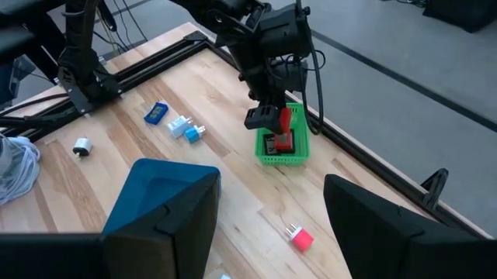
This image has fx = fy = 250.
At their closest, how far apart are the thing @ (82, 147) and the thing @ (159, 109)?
0.136 meters
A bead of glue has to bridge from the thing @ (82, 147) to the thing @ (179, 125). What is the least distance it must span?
0.194 meters
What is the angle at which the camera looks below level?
56°
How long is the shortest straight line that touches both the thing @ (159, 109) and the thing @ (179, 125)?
0.061 meters
